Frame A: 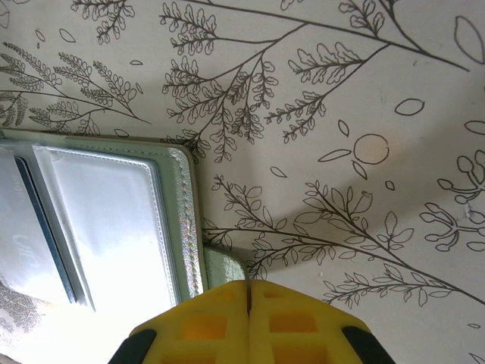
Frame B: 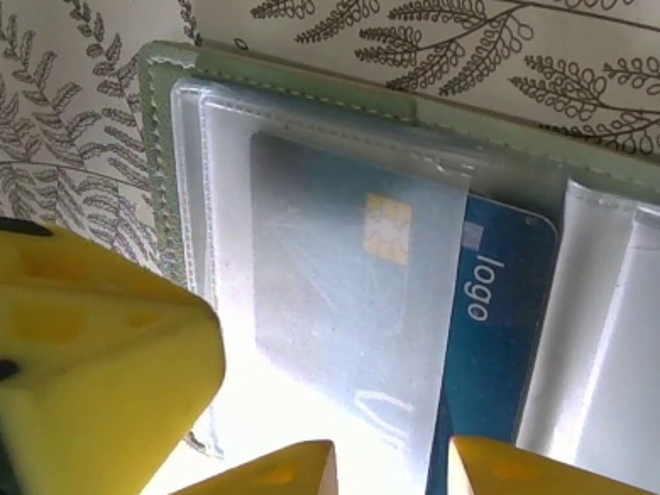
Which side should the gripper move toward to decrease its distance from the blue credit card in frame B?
right
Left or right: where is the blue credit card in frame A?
left
